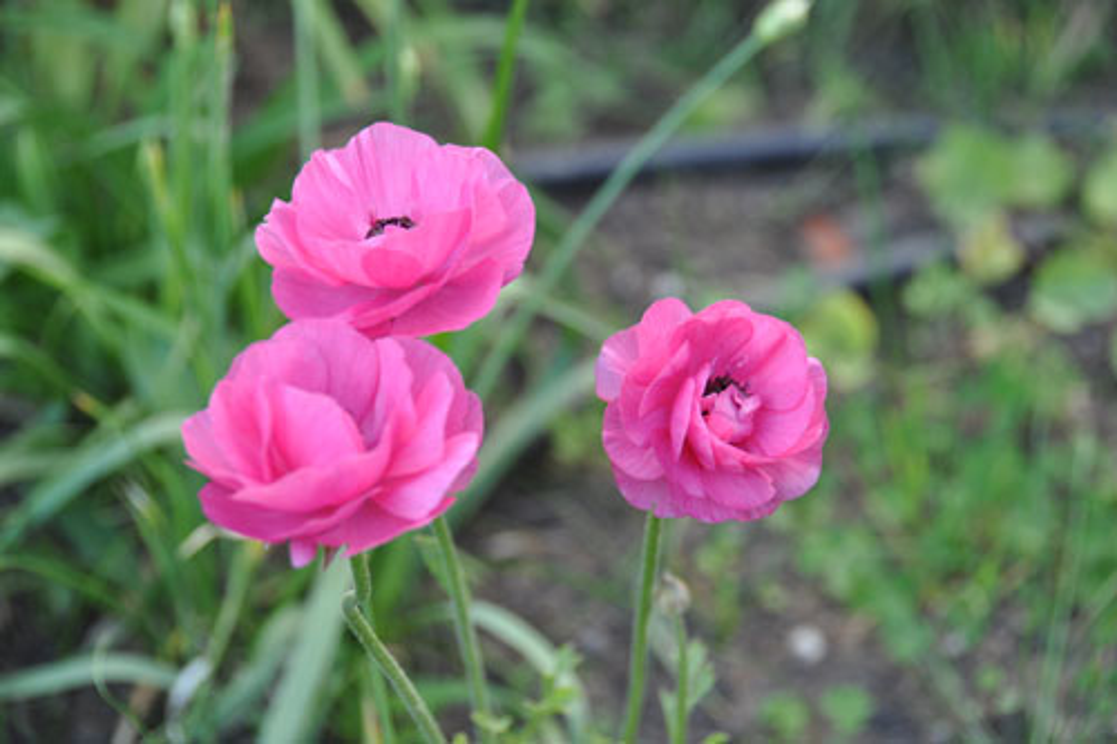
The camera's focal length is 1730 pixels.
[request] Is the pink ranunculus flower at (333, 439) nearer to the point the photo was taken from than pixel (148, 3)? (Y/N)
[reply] Y
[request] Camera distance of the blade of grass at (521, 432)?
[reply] 65.9 cm
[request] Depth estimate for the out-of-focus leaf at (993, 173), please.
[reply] 83.5 cm
